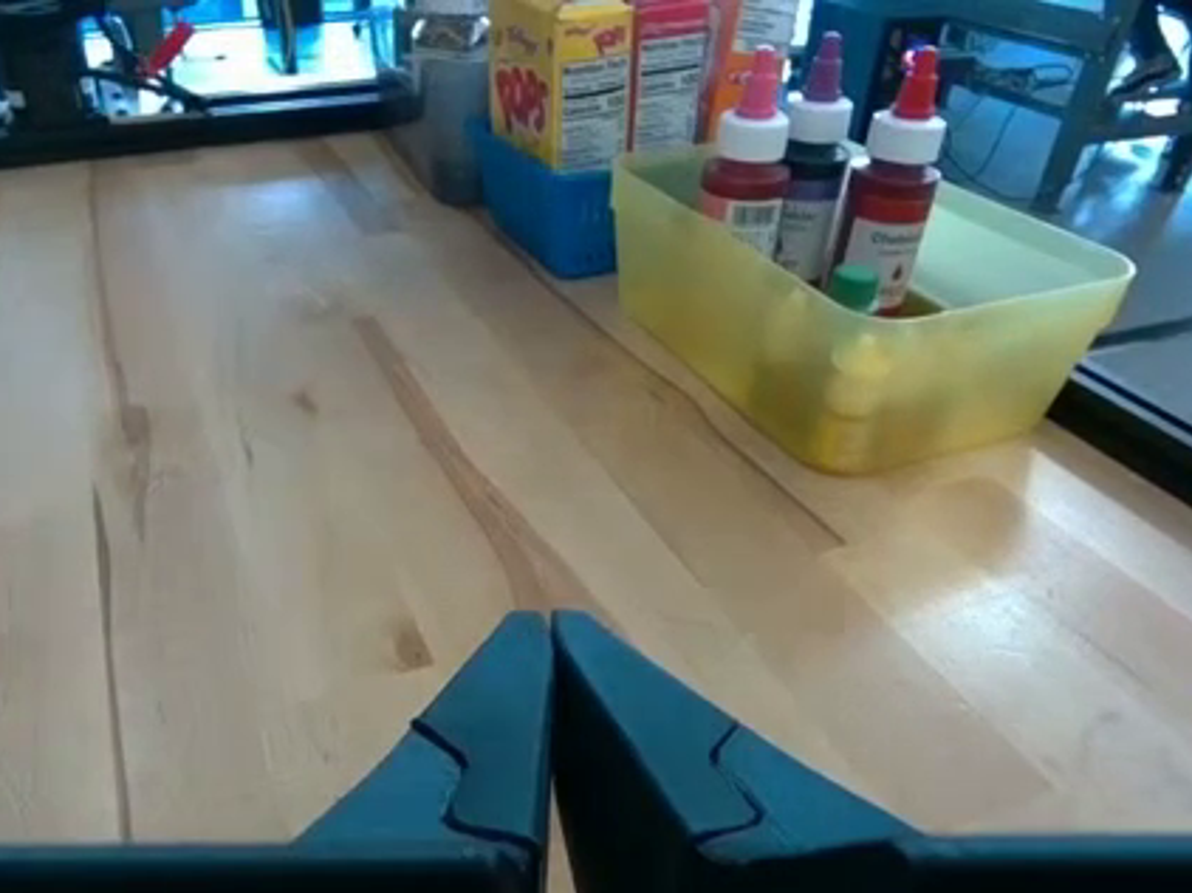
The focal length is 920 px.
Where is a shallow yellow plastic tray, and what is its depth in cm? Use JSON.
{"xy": [874, 394], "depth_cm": 30.9}
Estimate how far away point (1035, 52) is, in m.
2.860
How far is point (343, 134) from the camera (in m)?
0.674
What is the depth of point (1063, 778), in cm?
23.2
